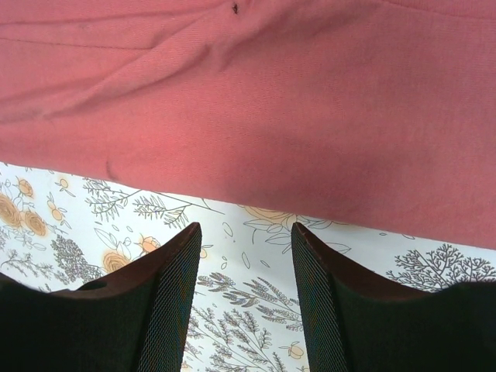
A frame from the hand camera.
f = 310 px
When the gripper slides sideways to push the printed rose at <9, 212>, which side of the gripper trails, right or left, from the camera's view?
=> right
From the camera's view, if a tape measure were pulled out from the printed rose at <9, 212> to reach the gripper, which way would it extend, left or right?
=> right
